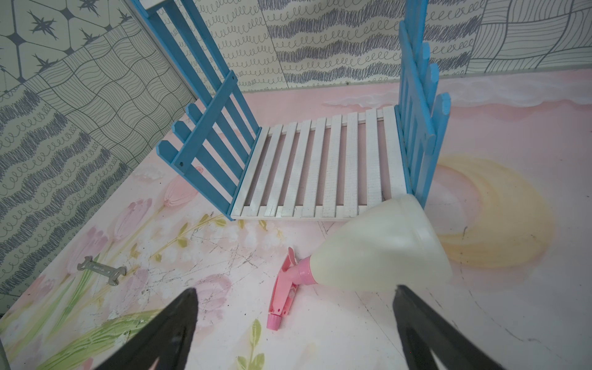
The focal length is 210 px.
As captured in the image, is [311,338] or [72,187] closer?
[311,338]

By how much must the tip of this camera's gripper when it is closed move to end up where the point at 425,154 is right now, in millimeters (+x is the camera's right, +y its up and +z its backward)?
(120, 73, -95)

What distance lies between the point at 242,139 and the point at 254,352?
389 millimetres

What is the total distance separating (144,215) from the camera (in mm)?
461

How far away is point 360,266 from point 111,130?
0.728 m

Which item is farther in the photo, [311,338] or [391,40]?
[391,40]

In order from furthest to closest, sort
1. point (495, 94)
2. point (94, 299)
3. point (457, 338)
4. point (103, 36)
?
point (103, 36)
point (94, 299)
point (495, 94)
point (457, 338)

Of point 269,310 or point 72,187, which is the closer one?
point 269,310

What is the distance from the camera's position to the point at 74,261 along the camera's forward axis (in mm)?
452

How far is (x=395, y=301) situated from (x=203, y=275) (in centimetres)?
31.3

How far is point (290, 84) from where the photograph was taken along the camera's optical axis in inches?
23.52

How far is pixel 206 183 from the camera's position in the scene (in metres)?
0.314

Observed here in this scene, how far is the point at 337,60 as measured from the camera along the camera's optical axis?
49.4 cm

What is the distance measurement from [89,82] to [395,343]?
81.2 cm

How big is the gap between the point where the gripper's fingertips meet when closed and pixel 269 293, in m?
0.209

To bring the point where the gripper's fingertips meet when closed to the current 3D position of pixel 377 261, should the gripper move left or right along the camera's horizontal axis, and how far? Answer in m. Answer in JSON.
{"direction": "right", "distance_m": 0.078}

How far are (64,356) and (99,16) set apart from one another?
0.704 meters

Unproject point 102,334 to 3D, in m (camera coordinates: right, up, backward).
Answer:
(-0.300, -0.226, -0.327)

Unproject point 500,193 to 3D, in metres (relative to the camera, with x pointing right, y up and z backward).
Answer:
(0.258, -0.015, -0.257)

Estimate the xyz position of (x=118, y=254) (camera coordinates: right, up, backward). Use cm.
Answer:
(-35.3, -13.9, -41.8)

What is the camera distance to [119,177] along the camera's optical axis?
0.616 meters

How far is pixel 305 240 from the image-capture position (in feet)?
1.004

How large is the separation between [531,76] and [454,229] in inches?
12.05

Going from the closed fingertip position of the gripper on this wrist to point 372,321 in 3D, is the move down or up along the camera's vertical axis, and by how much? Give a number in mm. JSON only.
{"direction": "down", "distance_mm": 94}

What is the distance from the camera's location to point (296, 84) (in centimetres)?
59.0

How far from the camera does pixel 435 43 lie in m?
0.395

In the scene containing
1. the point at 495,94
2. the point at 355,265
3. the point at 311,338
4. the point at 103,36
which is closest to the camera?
the point at 355,265
